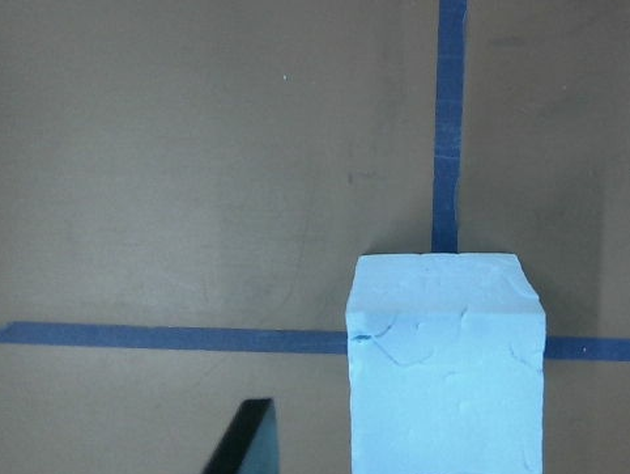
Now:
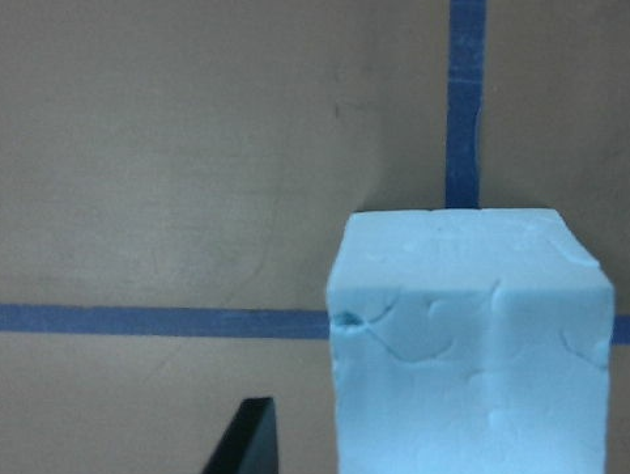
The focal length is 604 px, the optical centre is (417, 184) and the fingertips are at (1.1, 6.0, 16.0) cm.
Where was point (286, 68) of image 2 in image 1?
[313, 146]
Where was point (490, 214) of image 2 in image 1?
[466, 257]
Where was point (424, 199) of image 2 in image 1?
[415, 246]
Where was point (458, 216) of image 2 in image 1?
[441, 259]
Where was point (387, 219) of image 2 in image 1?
[388, 260]
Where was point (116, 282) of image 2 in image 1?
[175, 307]
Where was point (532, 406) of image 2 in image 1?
[490, 398]
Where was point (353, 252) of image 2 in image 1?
[363, 285]
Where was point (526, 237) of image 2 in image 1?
[490, 276]
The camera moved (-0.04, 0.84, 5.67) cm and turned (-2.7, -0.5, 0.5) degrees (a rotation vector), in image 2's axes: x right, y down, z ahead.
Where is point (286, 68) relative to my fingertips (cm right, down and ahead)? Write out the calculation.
In image 1: (313, 146)
Lens distortion: small
Corrected for the turn = (313, 146) rotated by (2.7, 0.5, -0.5) degrees = (318, 118)
Shift in y = 118 - 68 = 50 px
Pixels from centre = 118 - 184 = -66 px
Depth = (focal length × move down - pixels from centre × move ahead) / shift = (604 × 0.84 - (-66) × 5.67) / 50 = (507.36 - (-374.22)) / 50 = 881.58 / 50 = 17.6 cm
Right of the camera = (x - centre x) × depth / focal length = (286 - 417) × 17.6 / 604 = -3.8 cm
Down from the camera = (y - centre y) × depth / focal length = (68 - 184) × 17.6 / 604 = -3.4 cm
From the fingertips = (right, down, depth) - fingertips = (-3.8, -3.4, 17.6) - (1.1, 6.0, 16.0) = (-4.9, -9.4, 1.6) cm
Is that point where the fingertips would close? no
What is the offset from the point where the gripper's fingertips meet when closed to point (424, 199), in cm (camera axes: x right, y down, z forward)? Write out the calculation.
In image 1: (415, 246)
Lens distortion: small
Corrected for the turn = (415, 246) rotated by (2.7, 0.5, -0.5) degrees = (421, 217)
Shift in y = 217 - 199 = 18 px
Pixels from centre = 217 - 184 = 33 px
Depth = (focal length × move down - pixels from centre × move ahead) / shift = (604 × 0.84 - 33 × 5.67) / 18 = (507.36 - 187.11) / 18 = 320.25 / 18 = 17.8 cm
Right of the camera = (x - centre x) × depth / focal length = (424 - 417) × 17.8 / 604 = 0.2 cm
Down from the camera = (y - centre y) × depth / focal length = (199 - 184) × 17.8 / 604 = 0.4 cm
From the fingertips = (right, down, depth) - fingertips = (0.2, 0.4, 17.8) - (1.1, 6.0, 16.0) = (-0.9, -5.6, 1.8) cm
Is that point where the fingertips would close? no
